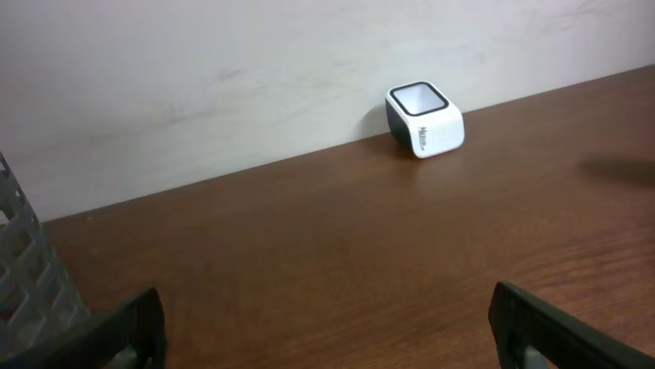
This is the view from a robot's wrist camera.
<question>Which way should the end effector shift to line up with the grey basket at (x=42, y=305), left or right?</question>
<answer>Left, as far as I can tell.</answer>
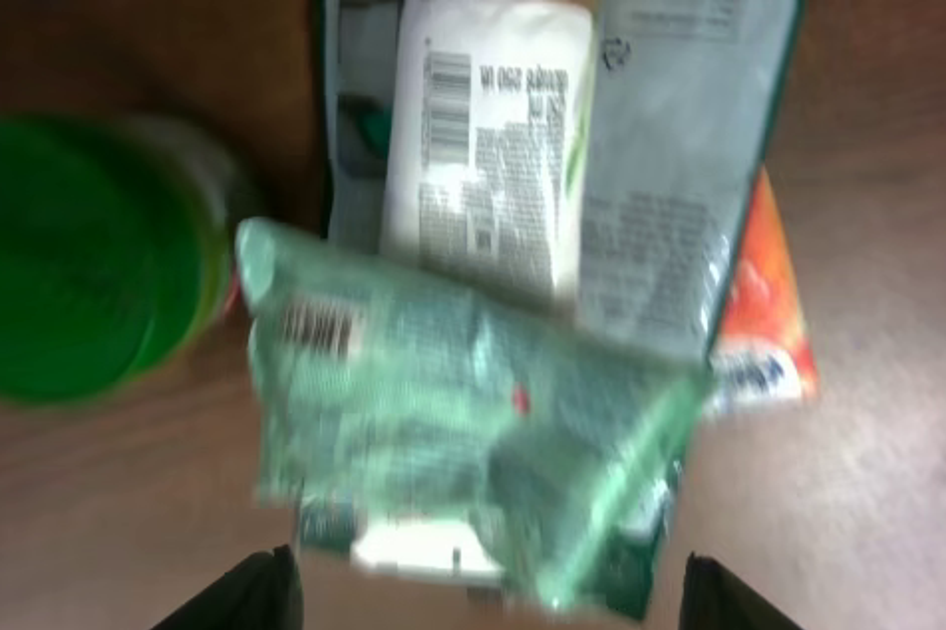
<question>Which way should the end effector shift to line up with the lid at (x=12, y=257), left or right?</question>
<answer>Left, as far as I can tell.</answer>
